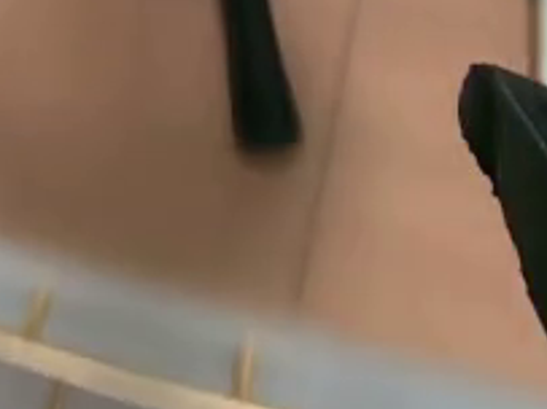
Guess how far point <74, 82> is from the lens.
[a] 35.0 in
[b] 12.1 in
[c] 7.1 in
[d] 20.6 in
b
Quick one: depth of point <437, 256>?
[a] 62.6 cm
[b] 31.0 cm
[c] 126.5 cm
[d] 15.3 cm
b
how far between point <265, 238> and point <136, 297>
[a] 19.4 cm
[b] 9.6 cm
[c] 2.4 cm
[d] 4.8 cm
d
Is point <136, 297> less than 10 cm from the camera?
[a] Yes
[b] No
b
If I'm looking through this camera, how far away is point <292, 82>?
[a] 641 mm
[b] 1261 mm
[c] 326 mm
c
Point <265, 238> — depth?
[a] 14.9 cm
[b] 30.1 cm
b
